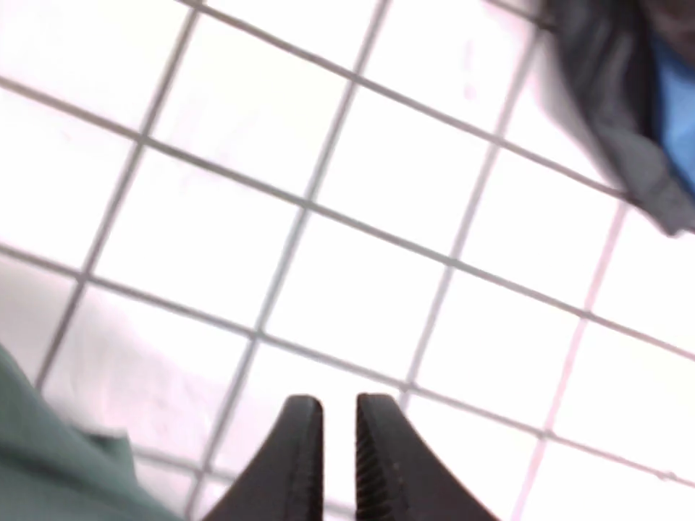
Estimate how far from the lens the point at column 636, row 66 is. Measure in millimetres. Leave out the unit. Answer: 221
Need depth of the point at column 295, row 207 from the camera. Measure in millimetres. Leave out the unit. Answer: 202
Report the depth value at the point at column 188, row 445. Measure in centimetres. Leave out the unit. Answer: 19.1
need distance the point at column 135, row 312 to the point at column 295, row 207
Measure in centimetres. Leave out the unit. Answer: 5.7
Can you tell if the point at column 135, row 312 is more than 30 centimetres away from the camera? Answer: nope
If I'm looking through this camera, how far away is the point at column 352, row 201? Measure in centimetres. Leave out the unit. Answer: 20.7
